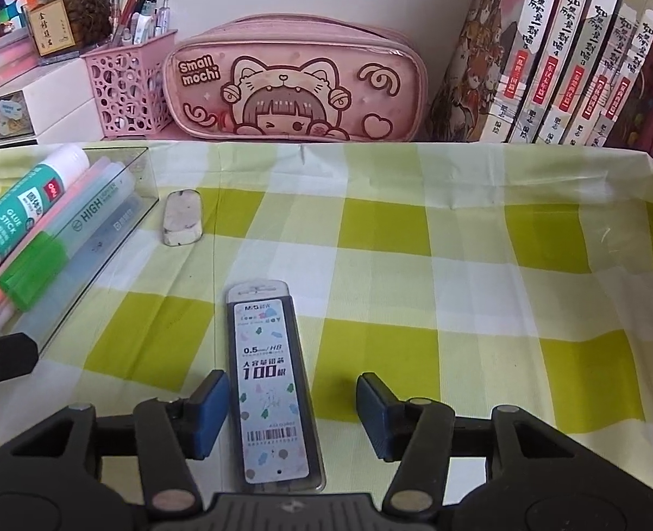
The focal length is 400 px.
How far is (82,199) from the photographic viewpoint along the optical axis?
207 mm

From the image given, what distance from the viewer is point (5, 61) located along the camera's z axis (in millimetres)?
279

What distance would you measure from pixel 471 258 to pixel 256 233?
134mm

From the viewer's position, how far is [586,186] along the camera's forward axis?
0.761 feet

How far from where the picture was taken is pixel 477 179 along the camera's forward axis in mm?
252

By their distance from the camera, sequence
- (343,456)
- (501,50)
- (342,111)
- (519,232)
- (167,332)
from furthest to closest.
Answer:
1. (342,111)
2. (519,232)
3. (501,50)
4. (167,332)
5. (343,456)

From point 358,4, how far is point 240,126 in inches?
6.67

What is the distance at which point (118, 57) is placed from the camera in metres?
0.318

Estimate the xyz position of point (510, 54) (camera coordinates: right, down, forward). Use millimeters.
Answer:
(112, -125, 200)

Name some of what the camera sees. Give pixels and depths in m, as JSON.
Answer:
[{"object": "green-capped highlighter", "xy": [61, 247], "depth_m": 0.187}, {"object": "pink pen holder", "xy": [126, 86], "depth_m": 0.341}, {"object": "used eraser", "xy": [181, 217], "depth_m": 0.247}, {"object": "flat lead refill case", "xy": [270, 388], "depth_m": 0.159}, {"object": "glue stick", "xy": [17, 214], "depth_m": 0.183}, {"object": "pink pencil case", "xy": [297, 86], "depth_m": 0.309}]

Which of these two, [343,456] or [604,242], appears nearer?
[343,456]

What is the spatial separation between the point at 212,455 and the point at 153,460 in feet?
0.297

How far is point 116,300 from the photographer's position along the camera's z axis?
0.205 m

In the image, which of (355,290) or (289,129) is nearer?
(355,290)

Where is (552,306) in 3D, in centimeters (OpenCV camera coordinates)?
(13.0, 2.2, 20.6)

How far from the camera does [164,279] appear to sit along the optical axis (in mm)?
219

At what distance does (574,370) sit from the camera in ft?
0.572

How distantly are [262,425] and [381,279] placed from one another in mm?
108
